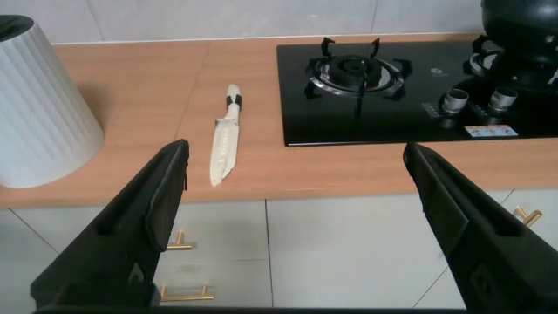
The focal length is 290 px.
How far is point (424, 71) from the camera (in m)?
0.656
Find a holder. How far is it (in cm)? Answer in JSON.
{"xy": [39, 105], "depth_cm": 36.2}
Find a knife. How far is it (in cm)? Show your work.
Pixel: (225, 139)
Edges: (214, 134), (238, 137)
Apparent size = √((238 - 214)² + (137 - 134)²) = 24 px
Physical size ≈ 4.2 cm
Depth = focal length × physical size / apparent size = 290 × 4.2 / 24 = 50.8 cm
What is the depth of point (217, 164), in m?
0.439
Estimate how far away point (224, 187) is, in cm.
41.9
